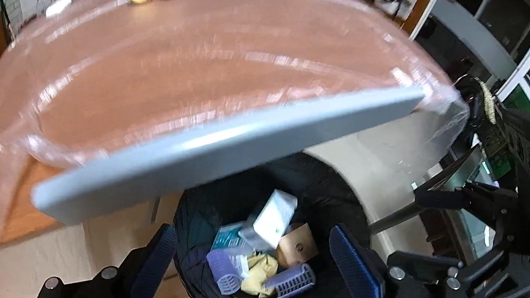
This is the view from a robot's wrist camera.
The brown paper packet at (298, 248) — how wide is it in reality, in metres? 0.064 metres
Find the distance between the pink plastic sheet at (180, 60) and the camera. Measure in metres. 0.147 metres
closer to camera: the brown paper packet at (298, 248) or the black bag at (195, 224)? The black bag
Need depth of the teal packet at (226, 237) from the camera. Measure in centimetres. 35.3 centimetres
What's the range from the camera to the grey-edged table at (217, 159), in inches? 4.2 inches
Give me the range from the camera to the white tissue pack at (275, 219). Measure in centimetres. 32.0 centimetres
